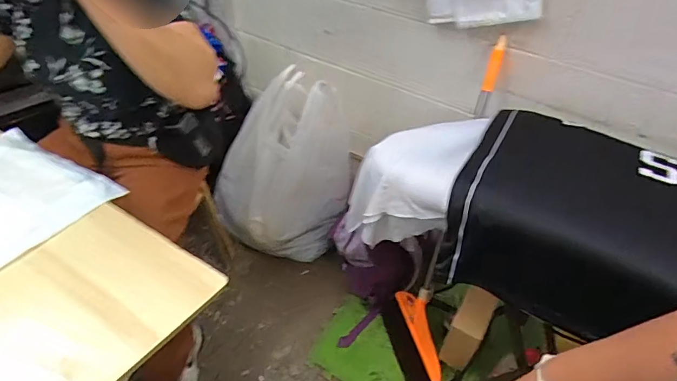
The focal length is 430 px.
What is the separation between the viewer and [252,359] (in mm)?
1253

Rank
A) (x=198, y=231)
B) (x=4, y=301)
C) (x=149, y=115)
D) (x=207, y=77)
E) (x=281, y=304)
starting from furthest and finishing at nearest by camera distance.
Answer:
1. (x=198, y=231)
2. (x=281, y=304)
3. (x=149, y=115)
4. (x=207, y=77)
5. (x=4, y=301)

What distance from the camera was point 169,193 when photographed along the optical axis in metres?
1.033

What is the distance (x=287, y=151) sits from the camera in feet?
4.599

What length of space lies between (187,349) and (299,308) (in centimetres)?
35.5

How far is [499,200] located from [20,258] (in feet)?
2.634

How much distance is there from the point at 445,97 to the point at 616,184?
54.1 centimetres

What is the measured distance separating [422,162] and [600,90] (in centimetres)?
47.5

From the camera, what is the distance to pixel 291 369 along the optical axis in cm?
125.3

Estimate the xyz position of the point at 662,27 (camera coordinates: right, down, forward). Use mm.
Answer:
(635, -319, 848)

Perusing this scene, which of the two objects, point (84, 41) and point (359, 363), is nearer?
point (84, 41)

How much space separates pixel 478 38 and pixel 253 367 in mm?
1069

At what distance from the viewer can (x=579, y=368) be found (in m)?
0.444

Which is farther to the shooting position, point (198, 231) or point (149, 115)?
point (198, 231)

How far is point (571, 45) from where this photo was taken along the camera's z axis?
961mm

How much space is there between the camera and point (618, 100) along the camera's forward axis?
3.181ft

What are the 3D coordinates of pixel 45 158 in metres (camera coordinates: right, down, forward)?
(-0.598, -0.064, 0.882)

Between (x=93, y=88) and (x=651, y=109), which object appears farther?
(x=651, y=109)

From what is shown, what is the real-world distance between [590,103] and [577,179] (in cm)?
32.6

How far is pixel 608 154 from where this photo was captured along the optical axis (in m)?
0.812

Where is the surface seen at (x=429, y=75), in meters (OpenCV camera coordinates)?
(0.251, -0.317, 1.193)

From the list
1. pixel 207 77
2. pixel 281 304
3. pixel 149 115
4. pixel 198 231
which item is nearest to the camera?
pixel 207 77

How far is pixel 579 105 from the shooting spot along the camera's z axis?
3.331 ft
